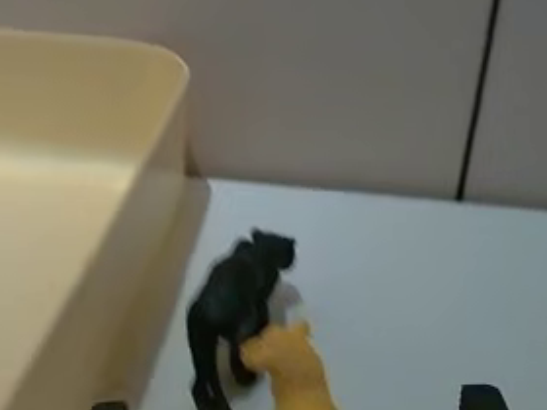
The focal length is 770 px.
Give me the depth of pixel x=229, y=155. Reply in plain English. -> Pixel x=229, y=155 lies at roughly 48.2 cm from the camera.
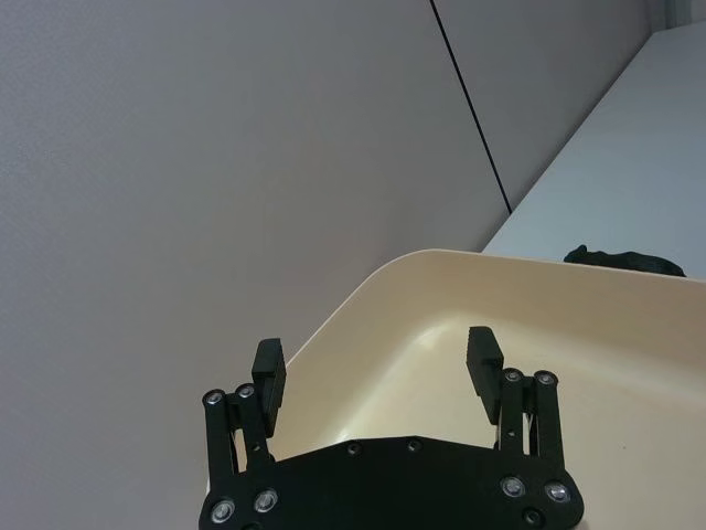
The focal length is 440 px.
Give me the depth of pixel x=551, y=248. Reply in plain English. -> Pixel x=551, y=248 lies at roughly 39.2 cm from the camera.
